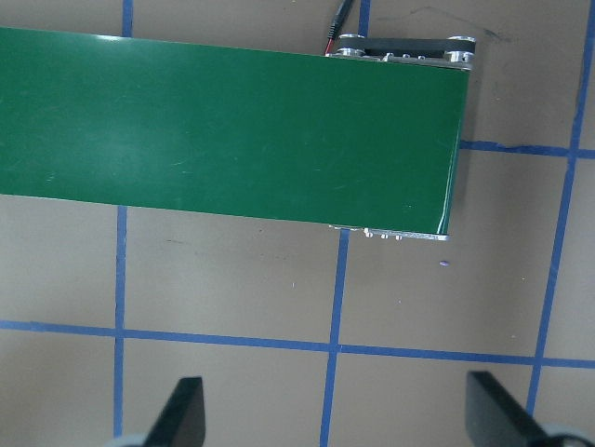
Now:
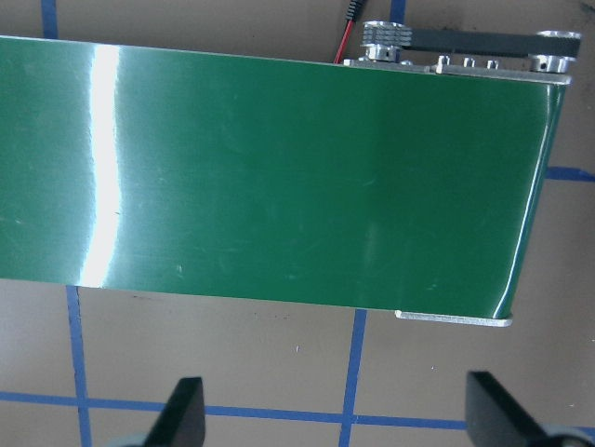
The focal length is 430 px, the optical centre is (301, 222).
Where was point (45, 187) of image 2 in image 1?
[123, 136]
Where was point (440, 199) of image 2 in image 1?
[391, 146]
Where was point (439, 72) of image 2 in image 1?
[385, 60]
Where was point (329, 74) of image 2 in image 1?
[316, 62]
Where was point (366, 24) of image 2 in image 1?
[341, 36]
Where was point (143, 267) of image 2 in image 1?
[186, 193]
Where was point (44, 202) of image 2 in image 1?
[121, 146]
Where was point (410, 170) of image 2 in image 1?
[371, 126]
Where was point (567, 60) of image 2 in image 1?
[468, 54]
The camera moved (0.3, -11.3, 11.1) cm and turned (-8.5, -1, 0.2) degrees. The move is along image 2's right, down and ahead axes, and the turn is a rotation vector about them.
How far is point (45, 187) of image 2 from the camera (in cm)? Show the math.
In image 1: (123, 136)
Lens distortion: small
With the camera's turn undone = (123, 136) rotated by (8.5, 1, -0.2) degrees = (124, 69)
Parallax in y = 69 − 187 = -118 px
Pixels from centre = 69 − 222 = -153 px
Depth = (focal length × move down − pixels from centre × move ahead) / parallax = (430 × (-11.3) − (-153) × 11.1) / (-118) = (-4859 − (-1698.3)) / (-118) = -3160.7 / (-118) = 26.8 cm
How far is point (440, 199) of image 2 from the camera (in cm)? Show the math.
In image 1: (391, 146)
Lens distortion: small
With the camera's turn undone = (391, 146) rotated by (8.5, 1, -0.2) degrees = (402, 77)
Parallax in y = 77 − 199 = -122 px
Pixels from centre = 77 − 222 = -145 px
Depth = (focal length × move down − pixels from centre × move ahead) / parallax = (430 × (-11.3) − (-145) × 11.1) / (-122) = (-4859 − (-1609.5)) / (-122) = -3249.5 / (-122) = 26.6 cm
